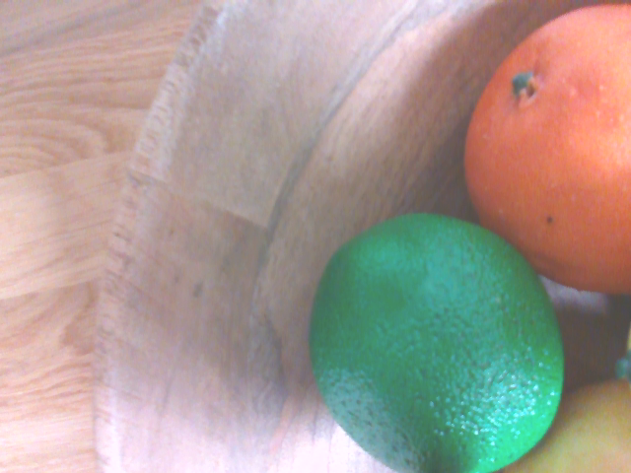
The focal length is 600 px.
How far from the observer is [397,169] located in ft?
0.597

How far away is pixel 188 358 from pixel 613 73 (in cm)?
11.7

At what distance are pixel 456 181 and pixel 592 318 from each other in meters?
0.059

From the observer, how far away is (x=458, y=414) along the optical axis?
130mm

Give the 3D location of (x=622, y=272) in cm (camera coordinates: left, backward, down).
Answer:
(-7.2, -14.2, 0.8)

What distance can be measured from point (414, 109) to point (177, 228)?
8.1cm

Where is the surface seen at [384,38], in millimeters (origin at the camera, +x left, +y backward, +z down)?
(-18, -160, -53)

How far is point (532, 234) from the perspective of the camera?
148 millimetres

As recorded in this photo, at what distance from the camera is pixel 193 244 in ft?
0.465

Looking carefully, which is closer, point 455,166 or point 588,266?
point 588,266

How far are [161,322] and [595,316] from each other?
0.429ft

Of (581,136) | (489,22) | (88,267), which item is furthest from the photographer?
(88,267)

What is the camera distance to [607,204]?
0.135m

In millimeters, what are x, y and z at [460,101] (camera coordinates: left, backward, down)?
(-44, -182, -41)

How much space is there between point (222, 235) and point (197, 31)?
0.157 ft

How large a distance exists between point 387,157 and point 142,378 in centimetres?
9.4

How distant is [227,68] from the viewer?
134 mm

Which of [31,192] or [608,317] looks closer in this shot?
[608,317]

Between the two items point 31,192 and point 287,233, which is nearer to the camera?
point 287,233

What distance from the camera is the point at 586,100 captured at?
136mm

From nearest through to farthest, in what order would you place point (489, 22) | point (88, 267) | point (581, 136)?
point (581, 136)
point (489, 22)
point (88, 267)

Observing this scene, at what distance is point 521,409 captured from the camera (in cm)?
13.4

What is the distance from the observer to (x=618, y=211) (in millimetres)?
134
